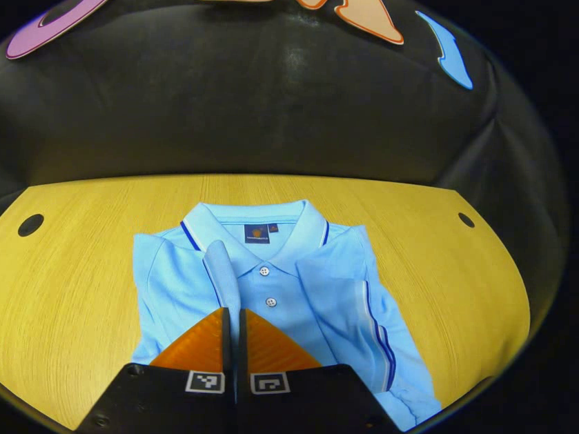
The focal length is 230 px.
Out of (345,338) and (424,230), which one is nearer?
(345,338)

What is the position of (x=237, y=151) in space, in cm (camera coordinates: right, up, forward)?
(-7.3, 11.0, 30.3)

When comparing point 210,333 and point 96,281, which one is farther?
point 96,281

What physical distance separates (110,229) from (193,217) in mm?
105

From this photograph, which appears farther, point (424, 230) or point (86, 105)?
point (424, 230)

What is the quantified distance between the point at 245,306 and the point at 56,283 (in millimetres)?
196

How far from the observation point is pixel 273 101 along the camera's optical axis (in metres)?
0.255

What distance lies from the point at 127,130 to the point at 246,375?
33.6cm

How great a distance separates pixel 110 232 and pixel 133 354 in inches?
6.30

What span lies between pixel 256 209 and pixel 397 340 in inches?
8.80

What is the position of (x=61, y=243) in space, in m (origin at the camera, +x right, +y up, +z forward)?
(-0.263, -0.033, 0.151)

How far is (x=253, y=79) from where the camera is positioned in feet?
0.737

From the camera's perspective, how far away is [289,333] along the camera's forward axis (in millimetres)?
151

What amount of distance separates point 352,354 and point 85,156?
17.37 inches

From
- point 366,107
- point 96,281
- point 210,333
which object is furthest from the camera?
point 366,107

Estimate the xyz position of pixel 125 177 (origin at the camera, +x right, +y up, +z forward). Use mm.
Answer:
(-259, 78, 279)

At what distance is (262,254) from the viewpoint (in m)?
0.223

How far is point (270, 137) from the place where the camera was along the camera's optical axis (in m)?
0.299

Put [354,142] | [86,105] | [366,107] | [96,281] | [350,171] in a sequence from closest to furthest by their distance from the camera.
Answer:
[96,281], [86,105], [366,107], [354,142], [350,171]

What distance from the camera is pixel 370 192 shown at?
1.183 ft

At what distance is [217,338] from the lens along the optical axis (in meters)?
0.094

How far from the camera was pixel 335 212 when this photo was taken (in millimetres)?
299

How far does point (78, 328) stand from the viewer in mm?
94
